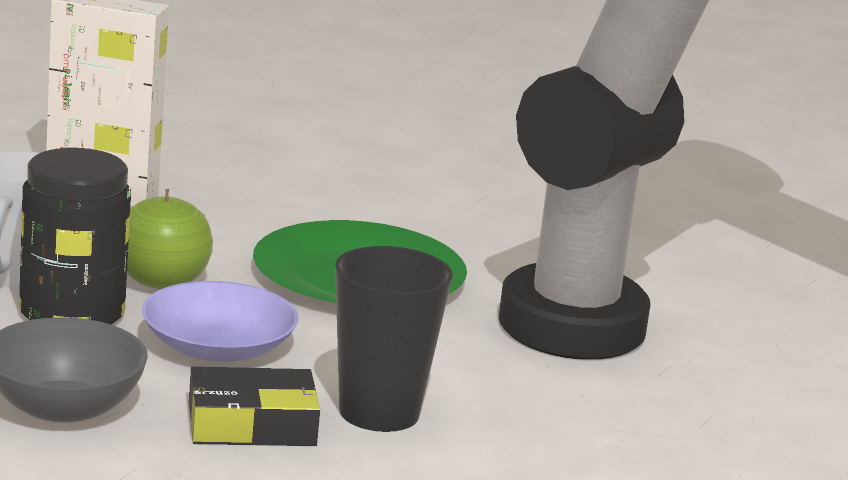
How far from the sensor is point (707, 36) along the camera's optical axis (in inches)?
99.03

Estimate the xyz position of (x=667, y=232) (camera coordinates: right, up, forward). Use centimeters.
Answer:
(21.9, 0.7, 193.0)

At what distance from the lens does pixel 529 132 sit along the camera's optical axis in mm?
1633

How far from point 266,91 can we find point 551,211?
1.940 feet

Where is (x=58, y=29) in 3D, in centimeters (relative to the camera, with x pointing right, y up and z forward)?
(-30.8, 17.8, 181.2)

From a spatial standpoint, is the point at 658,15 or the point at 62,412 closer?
the point at 62,412

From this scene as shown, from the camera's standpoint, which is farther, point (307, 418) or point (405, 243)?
point (405, 243)

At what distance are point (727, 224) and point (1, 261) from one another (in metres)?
0.675

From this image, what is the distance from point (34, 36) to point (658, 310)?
2.718ft

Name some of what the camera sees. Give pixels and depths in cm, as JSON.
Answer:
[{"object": "cup", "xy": [387, 333], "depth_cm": 148.3}, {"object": "box", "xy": [253, 406], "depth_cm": 147.4}]

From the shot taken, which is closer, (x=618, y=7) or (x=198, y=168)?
(x=618, y=7)

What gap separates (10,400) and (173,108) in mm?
677

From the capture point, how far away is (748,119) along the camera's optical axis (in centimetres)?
224.8

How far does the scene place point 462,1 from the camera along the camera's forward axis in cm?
254.8

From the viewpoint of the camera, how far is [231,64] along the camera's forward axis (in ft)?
7.365

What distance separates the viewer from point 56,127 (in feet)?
6.055

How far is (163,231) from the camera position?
1.668 meters

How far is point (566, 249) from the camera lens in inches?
65.23
